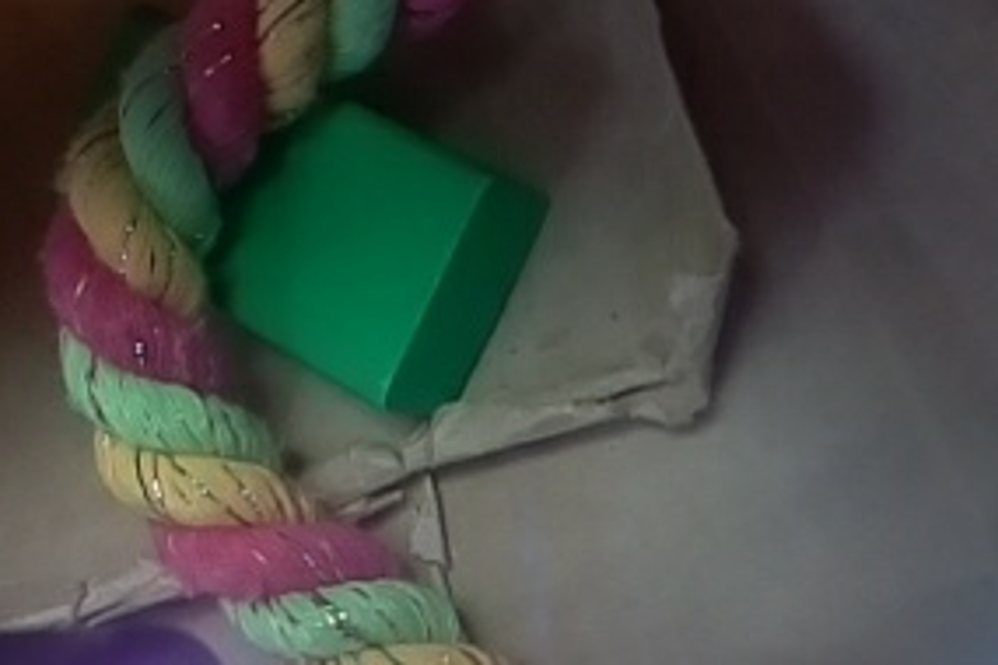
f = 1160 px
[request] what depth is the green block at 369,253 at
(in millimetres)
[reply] I'd say 126 mm.
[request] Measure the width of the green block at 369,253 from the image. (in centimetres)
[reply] About 3.3 cm across.
